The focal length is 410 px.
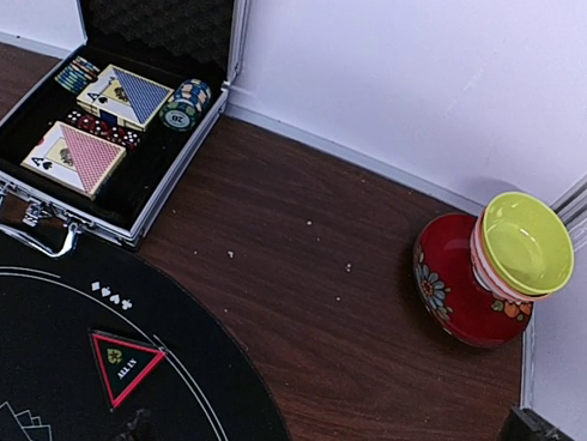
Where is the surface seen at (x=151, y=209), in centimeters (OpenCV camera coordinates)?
(-12.3, -1.0, 33.9)

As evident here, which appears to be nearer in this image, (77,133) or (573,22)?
(573,22)

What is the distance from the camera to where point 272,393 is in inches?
12.15

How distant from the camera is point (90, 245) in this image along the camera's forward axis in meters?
0.335

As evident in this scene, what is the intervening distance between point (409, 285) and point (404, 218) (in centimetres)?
8.1

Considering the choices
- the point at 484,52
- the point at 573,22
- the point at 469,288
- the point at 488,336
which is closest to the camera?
the point at 573,22

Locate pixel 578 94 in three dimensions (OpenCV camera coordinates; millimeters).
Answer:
(288, -132, 330)

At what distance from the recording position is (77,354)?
11.21 inches

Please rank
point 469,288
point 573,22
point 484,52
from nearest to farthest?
point 573,22 → point 484,52 → point 469,288

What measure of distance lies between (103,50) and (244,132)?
204mm

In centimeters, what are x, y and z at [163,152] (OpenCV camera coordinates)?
(-13.0, -6.7, 38.7)

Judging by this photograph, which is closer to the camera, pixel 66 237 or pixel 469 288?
pixel 66 237

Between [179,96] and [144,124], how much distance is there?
46 millimetres

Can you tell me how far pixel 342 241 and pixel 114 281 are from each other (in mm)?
219

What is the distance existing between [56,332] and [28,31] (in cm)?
44.2

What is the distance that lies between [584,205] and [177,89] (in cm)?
49.7

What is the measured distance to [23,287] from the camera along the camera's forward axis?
0.299m

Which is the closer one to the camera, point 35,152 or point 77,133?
point 35,152

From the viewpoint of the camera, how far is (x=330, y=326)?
13.81 inches

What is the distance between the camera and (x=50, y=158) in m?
0.344

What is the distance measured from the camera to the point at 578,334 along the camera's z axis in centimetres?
36.0

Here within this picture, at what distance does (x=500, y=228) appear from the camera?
0.391m

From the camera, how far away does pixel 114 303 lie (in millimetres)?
315
